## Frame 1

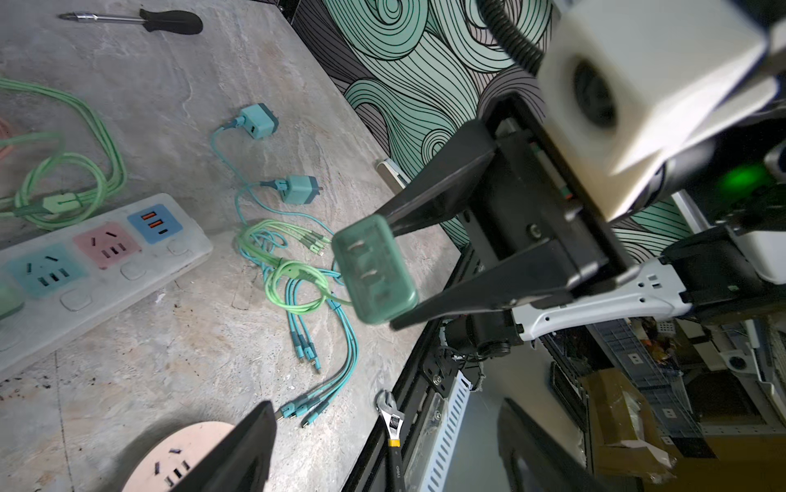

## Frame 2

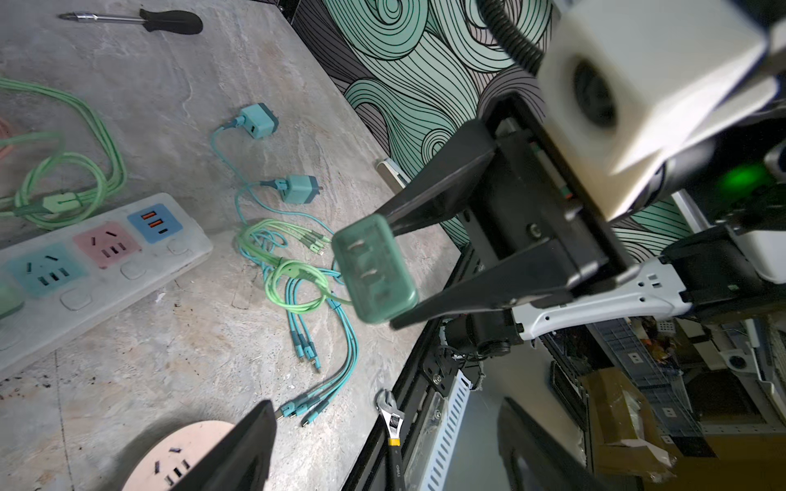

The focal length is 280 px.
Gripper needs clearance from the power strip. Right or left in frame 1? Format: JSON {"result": "right"}
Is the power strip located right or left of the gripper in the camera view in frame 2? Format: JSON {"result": "left"}
